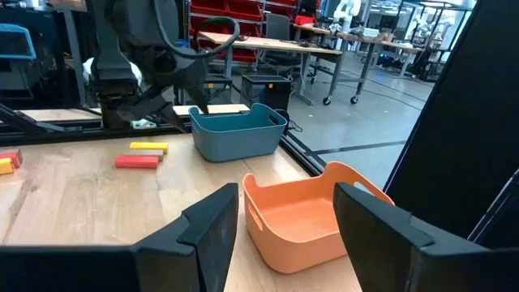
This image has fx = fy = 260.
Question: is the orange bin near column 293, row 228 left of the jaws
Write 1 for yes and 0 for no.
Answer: 0

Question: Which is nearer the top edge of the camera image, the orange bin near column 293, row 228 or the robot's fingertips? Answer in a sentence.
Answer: The robot's fingertips are closer to the top edge than the orange bin near column 293, row 228.

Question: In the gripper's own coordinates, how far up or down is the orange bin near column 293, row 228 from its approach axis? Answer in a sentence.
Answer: Shift 20.8 cm down.

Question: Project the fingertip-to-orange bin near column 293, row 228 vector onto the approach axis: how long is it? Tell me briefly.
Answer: About 24.6 cm.

